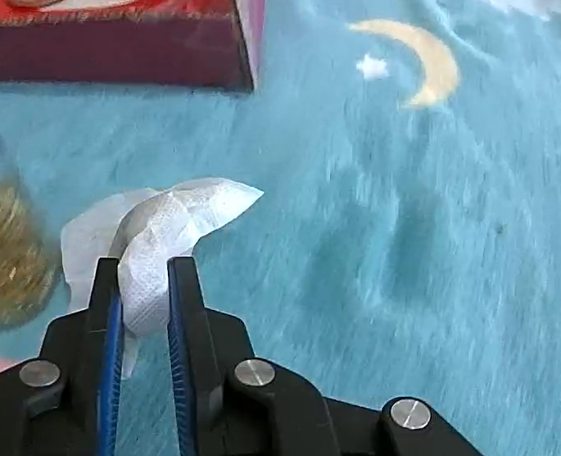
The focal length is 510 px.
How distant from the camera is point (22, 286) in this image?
0.134 meters

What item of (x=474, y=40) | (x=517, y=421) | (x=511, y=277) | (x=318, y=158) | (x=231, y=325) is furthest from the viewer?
(x=474, y=40)

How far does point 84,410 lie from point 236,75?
0.152 metres

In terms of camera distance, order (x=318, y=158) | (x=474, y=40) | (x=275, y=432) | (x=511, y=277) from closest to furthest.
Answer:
(x=275, y=432), (x=511, y=277), (x=318, y=158), (x=474, y=40)

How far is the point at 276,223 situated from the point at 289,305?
30mm

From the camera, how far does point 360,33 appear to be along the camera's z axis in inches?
9.01

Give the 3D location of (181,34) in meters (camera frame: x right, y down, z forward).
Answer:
(-0.034, -0.070, 0.170)

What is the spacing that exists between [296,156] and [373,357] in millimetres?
79

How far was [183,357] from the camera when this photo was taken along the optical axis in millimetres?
88

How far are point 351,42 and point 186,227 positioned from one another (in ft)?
0.451

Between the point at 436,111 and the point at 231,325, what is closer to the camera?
the point at 231,325

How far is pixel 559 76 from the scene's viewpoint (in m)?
0.214

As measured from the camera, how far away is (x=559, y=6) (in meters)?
0.248

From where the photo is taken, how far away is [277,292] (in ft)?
0.498

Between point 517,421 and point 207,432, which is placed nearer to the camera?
point 207,432

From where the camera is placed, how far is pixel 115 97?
0.655 ft

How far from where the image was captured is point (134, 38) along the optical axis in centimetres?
17.2

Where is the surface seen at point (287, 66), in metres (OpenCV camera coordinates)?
(0.004, -0.069, 0.213)

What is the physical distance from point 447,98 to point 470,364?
0.374 feet

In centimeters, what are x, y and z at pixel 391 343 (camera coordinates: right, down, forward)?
(3.3, 3.4, 14.3)

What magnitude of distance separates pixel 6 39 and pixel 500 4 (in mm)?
259

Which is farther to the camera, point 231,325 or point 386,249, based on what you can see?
point 386,249

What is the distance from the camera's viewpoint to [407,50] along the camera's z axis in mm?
222
